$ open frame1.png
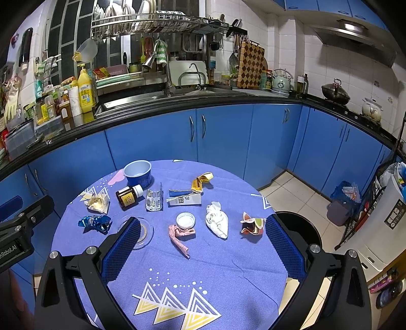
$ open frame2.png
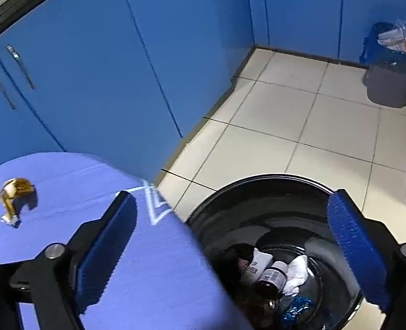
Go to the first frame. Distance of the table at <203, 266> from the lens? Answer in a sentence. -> The camera is separated from the table at <203, 266> by 9.9 inches.
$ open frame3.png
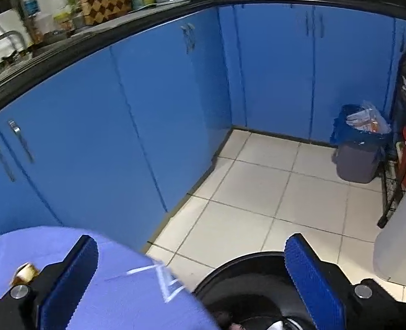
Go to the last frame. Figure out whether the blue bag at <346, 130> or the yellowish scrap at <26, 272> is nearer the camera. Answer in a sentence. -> Comparing the yellowish scrap at <26, 272> with the blue bag at <346, 130>, the nearer to the camera is the yellowish scrap.
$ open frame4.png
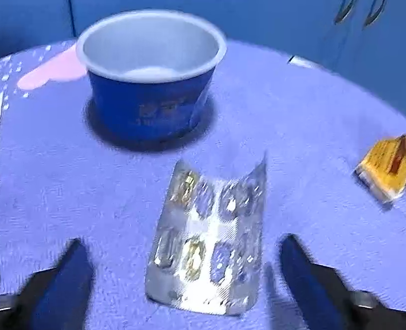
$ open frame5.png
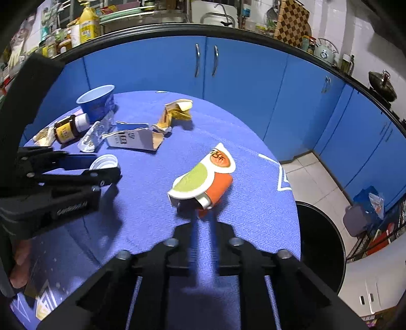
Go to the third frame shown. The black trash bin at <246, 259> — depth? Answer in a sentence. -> Along the camera's viewing axis, the black trash bin at <246, 259> is 13.1 inches out.
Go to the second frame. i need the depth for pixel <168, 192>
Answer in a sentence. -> The depth of pixel <168, 192> is 39.5 inches.
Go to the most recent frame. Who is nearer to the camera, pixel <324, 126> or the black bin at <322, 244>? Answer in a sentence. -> Checking pixel <324, 126> against the black bin at <322, 244>, the one with less depth is the black bin at <322, 244>.
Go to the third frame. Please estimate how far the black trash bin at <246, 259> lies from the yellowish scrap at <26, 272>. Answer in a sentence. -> The distance from the black trash bin at <246, 259> to the yellowish scrap at <26, 272> is 11.1 inches.
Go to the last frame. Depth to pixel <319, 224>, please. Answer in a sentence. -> Pixel <319, 224> is at a depth of 9.0 inches.
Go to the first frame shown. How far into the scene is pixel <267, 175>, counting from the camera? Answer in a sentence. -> The depth of pixel <267, 175> is 50.1 inches.
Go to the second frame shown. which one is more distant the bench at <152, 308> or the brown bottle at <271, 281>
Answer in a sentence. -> From the camera's viewpoint, the farther of the bench at <152, 308> and the brown bottle at <271, 281> is the brown bottle.
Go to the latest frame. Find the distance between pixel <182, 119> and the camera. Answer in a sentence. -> The range from the camera to pixel <182, 119> is 9.9 inches.
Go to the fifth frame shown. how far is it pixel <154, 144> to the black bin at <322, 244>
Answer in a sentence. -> The black bin at <322, 244> lies at a distance from pixel <154, 144> of about 14.2 inches.
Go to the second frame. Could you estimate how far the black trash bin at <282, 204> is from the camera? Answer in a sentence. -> The black trash bin at <282, 204> sits 14.9 inches from the camera.
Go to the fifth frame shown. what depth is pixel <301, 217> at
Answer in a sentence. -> Seen from the camera, pixel <301, 217> lies at a depth of 10.0 inches.
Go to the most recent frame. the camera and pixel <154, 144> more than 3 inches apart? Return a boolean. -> true
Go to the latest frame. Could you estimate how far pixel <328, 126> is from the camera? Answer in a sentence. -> Looking through the camera, pixel <328, 126> is about 36.5 inches away.
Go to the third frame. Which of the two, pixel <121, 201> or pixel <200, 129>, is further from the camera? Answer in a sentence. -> Of pixel <121, 201> and pixel <200, 129>, the more distant from the viewpoint is pixel <200, 129>.
